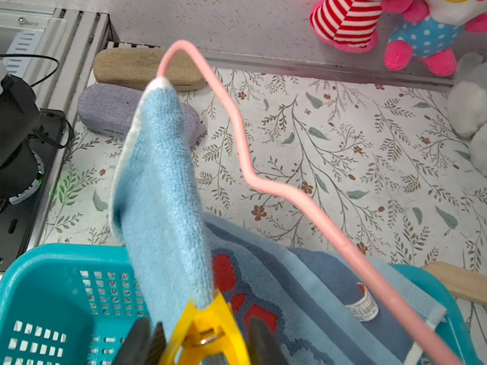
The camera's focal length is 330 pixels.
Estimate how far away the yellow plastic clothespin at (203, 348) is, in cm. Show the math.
Actual size ≈ 2.3 cm
Edges: (158, 364), (242, 336)
Size in pixels = √((242 - 158)² + (364 - 336)²) = 89 px
Depth = focal length × actual size / size in pixels = 330 × 2.3 / 89 = 8.5 cm
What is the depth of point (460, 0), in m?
0.427
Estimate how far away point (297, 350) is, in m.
0.237
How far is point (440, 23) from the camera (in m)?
0.469
